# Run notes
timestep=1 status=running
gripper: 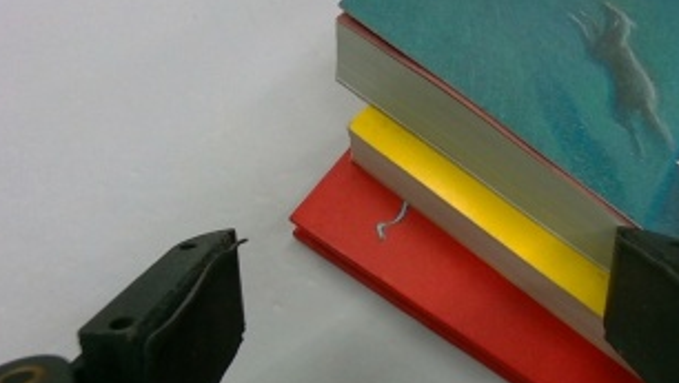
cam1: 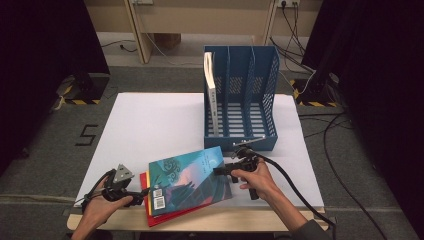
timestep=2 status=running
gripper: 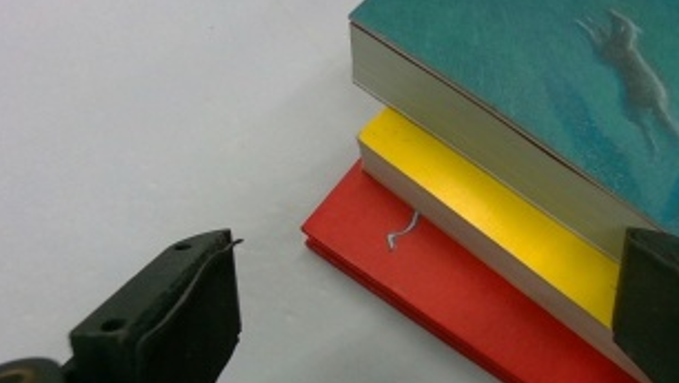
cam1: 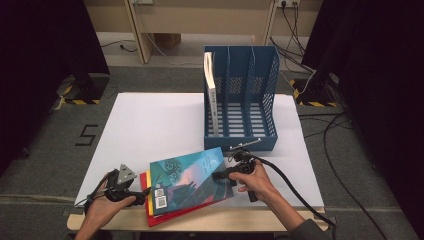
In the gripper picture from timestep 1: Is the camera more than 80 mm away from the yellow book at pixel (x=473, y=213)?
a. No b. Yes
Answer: b. Yes
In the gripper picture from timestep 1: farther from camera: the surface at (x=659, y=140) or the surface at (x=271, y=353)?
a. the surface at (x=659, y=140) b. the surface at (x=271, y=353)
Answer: b. the surface at (x=271, y=353)
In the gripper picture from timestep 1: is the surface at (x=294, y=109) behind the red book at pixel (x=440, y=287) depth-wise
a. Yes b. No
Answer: a. Yes
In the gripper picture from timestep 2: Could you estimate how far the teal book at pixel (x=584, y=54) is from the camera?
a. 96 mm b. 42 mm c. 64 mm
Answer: a. 96 mm
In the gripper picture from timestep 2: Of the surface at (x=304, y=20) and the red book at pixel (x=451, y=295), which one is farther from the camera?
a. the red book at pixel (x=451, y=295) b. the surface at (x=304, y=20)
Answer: b. the surface at (x=304, y=20)
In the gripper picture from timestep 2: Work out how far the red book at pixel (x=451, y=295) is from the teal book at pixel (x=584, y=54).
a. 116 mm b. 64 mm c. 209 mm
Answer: b. 64 mm
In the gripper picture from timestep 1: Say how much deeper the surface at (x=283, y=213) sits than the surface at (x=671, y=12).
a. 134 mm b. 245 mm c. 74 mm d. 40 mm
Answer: d. 40 mm
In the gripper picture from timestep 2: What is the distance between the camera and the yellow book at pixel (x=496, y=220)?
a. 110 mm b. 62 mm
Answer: a. 110 mm
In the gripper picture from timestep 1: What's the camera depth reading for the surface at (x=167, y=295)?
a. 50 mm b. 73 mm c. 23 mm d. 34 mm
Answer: b. 73 mm
